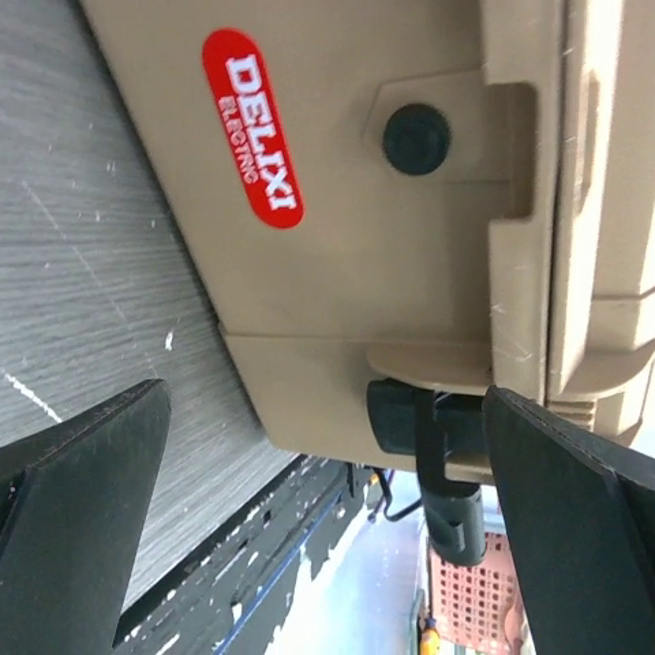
In the real world, how long is the red-lettered label at pixel x=234, y=64? about 78 mm
